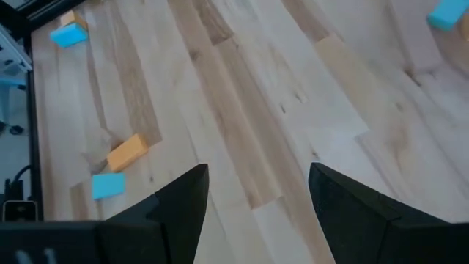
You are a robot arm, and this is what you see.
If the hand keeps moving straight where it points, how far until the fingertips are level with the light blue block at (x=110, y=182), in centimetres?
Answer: 21
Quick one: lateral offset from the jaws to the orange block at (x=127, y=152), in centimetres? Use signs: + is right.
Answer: -18
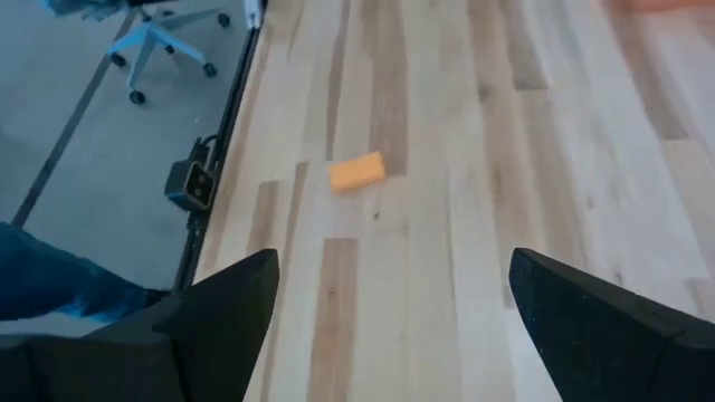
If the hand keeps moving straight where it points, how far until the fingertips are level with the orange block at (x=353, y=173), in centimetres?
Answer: 30
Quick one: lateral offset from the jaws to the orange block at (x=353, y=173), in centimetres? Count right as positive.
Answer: -2
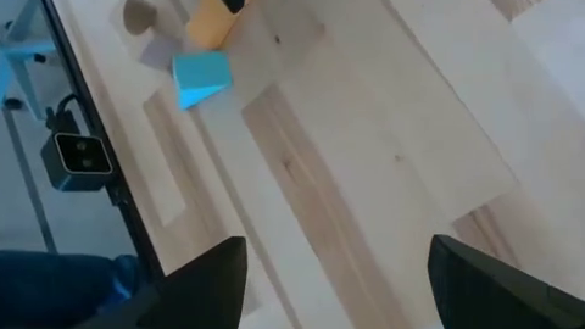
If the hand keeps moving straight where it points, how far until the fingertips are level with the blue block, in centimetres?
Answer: 23
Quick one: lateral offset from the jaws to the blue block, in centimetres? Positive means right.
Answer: -9
